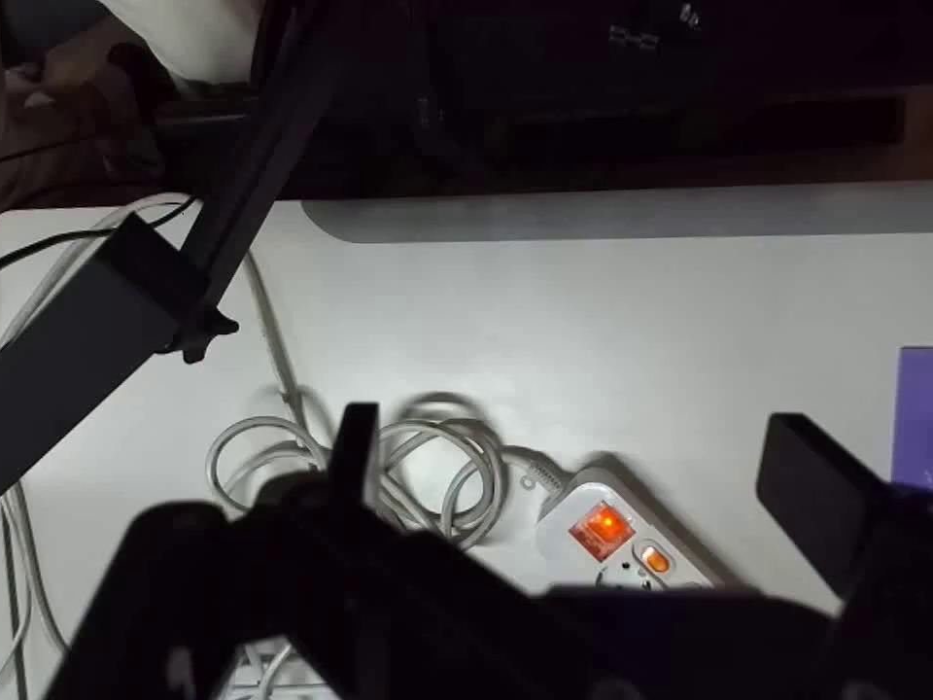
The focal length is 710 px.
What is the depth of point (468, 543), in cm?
55.9
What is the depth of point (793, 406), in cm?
50.5
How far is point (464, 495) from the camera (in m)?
0.57
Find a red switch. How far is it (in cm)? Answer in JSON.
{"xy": [602, 529], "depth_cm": 51.1}
